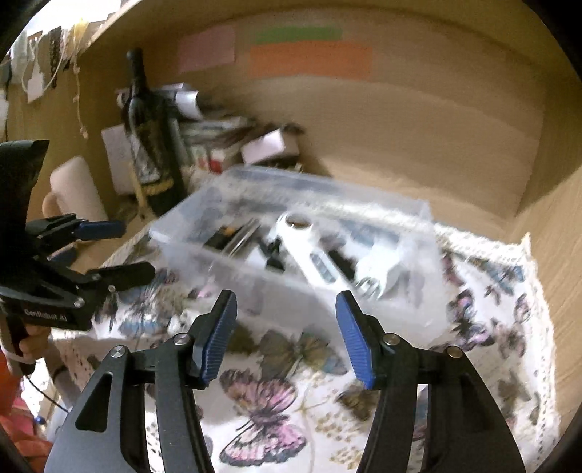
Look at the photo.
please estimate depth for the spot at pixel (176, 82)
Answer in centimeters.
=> 36.1 centimeters from the camera.
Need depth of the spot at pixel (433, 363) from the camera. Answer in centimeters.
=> The depth is 6.0 centimeters.
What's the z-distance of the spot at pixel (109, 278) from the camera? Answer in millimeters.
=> I'd estimate 113 millimeters.
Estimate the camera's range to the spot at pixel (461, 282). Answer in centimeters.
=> Its depth is about 21.4 centimeters.
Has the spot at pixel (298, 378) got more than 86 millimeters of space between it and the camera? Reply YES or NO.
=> YES.
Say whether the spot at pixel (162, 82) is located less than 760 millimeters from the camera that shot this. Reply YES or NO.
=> YES.
